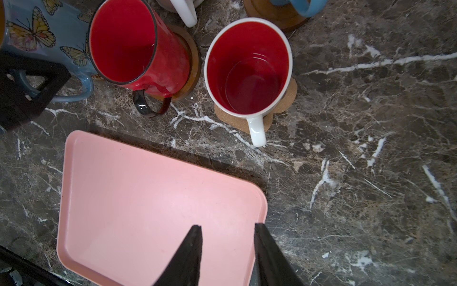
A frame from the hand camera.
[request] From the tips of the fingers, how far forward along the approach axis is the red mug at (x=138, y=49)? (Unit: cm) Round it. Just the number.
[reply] 21
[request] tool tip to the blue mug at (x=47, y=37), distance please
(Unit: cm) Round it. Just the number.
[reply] 29
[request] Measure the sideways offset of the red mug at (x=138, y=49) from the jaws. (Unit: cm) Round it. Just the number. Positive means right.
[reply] -13
